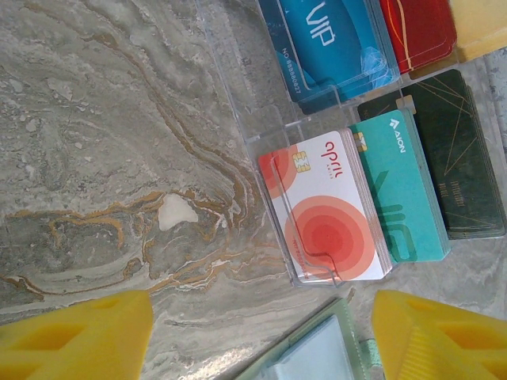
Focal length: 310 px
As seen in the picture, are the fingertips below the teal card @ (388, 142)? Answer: Yes.
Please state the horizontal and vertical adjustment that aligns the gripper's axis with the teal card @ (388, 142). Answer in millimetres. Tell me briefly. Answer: Move the gripper 65 mm right and 25 mm up.
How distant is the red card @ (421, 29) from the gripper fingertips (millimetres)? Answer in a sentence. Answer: The red card @ (421, 29) is located 152 mm from the end effector's fingertips.
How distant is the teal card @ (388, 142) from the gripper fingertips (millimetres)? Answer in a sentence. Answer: The teal card @ (388, 142) is located 111 mm from the end effector's fingertips.
